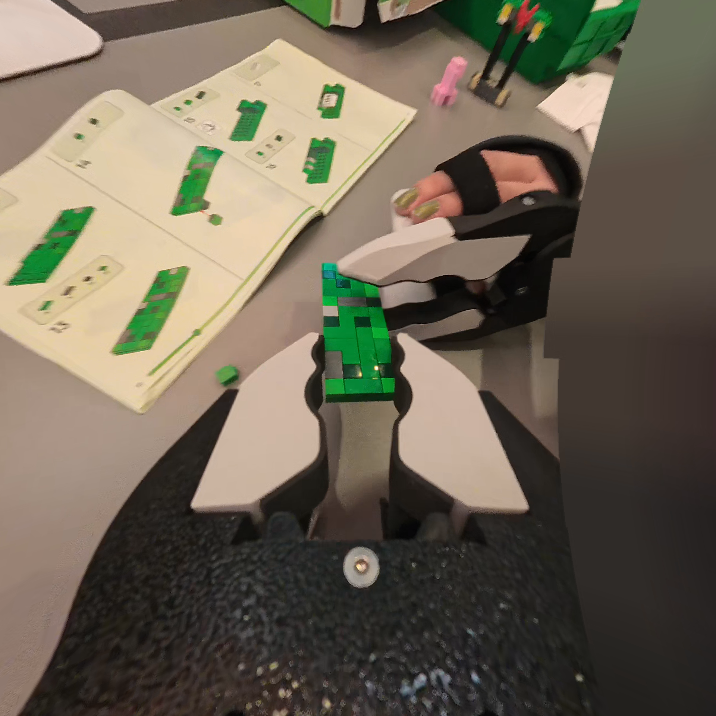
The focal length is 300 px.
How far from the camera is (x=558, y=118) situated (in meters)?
0.41

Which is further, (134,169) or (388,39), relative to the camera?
(388,39)

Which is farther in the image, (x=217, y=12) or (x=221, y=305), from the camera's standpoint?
(x=217, y=12)

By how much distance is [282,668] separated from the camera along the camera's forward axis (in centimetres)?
4.0

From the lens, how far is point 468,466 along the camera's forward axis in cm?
7.1

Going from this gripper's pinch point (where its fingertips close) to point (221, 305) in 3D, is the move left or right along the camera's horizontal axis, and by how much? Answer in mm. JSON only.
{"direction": "left", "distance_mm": 89}

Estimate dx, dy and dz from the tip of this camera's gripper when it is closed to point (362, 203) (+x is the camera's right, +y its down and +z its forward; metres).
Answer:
(0.004, -0.127, 0.121)

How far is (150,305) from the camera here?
0.610 ft

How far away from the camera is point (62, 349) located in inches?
6.48

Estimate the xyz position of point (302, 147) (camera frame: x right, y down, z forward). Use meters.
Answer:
(-0.051, -0.193, 0.275)

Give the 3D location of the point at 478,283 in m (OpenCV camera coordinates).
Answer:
(0.078, -0.048, 0.195)

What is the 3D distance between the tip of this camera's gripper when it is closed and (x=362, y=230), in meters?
0.15

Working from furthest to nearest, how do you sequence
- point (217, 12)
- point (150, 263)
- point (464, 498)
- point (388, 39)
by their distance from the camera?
point (388, 39), point (217, 12), point (150, 263), point (464, 498)

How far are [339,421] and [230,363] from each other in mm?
75

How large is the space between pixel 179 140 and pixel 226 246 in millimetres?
95

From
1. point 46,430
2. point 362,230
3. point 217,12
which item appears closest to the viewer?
point 46,430

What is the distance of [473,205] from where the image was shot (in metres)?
0.15

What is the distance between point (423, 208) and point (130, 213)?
0.645 ft

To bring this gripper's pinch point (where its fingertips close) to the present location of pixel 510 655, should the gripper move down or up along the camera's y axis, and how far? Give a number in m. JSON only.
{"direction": "down", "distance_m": 0.049}

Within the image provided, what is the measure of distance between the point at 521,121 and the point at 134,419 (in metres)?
0.52

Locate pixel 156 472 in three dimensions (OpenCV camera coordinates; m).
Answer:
(-0.046, 0.026, 0.069)

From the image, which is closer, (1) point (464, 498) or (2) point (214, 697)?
(2) point (214, 697)

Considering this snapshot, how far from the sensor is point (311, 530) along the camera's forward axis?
0.15 metres

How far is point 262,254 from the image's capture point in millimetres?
209

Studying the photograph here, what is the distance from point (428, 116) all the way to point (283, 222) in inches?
10.23

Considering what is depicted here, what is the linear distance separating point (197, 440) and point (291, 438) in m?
0.02

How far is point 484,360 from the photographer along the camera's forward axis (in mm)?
225
